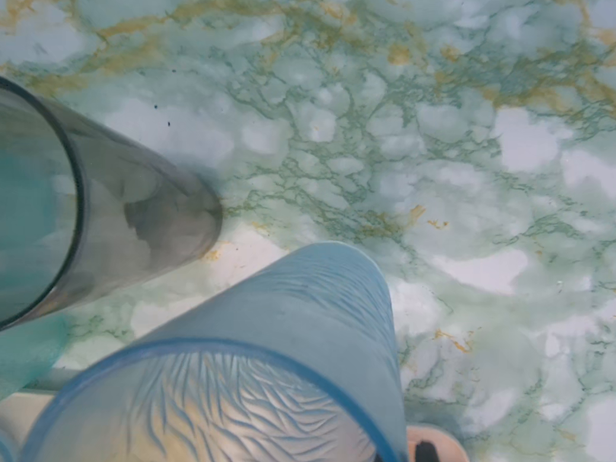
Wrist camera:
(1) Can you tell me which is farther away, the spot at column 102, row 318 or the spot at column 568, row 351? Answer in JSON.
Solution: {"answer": "spot at column 102, row 318"}
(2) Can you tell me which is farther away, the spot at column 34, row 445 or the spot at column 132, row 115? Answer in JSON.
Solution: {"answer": "spot at column 132, row 115"}
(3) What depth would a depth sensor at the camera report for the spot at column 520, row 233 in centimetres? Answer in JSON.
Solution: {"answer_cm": 24.9}
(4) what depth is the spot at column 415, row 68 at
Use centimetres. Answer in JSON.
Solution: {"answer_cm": 26.4}
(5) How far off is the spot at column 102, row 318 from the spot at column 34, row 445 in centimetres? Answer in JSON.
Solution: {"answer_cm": 22.5}
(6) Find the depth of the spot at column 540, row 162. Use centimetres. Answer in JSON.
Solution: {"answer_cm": 24.6}
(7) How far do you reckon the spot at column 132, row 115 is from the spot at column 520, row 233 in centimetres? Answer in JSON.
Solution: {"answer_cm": 27.4}
